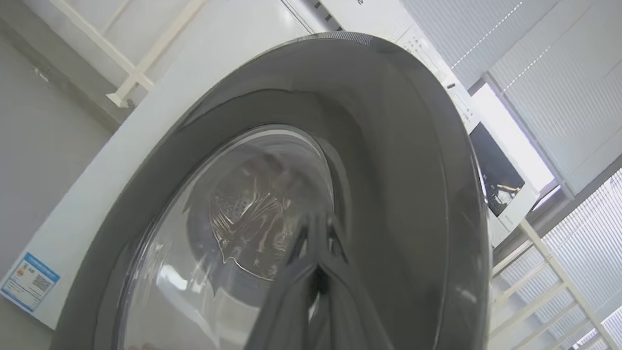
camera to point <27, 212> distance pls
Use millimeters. 656
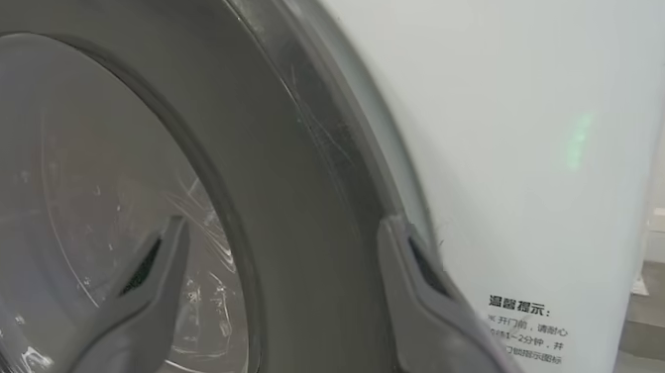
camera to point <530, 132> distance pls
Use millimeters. 183
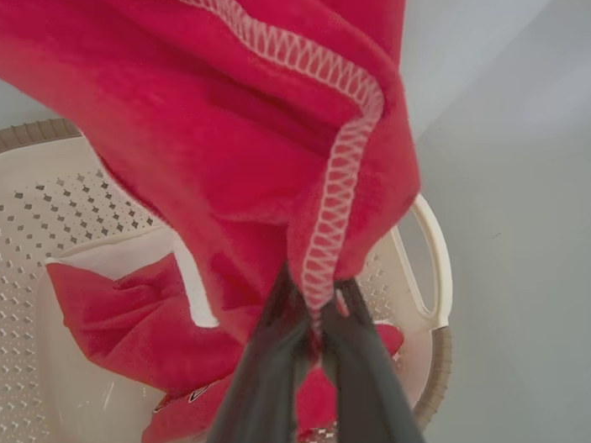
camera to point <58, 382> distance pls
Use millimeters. 305
